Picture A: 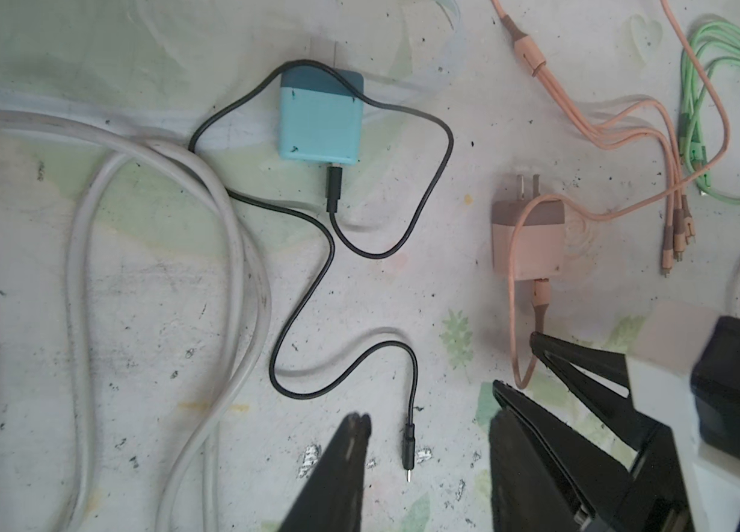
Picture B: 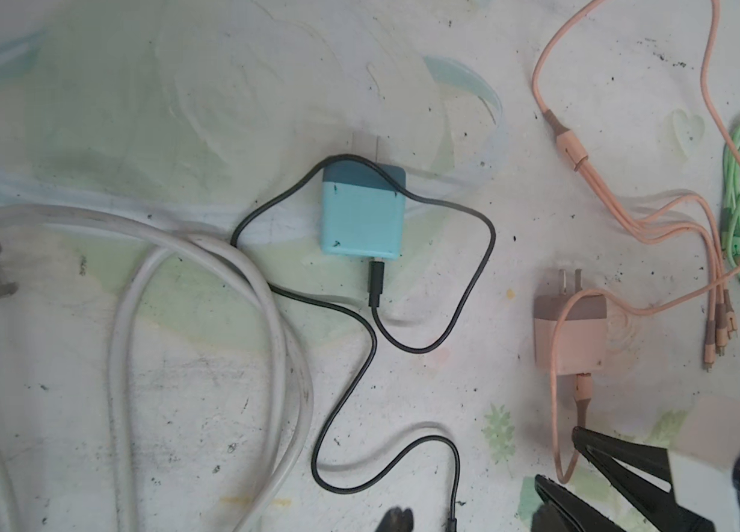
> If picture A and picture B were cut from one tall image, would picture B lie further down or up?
Up.
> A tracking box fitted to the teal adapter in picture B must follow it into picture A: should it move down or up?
Up.
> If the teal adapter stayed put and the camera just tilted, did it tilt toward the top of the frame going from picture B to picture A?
No.
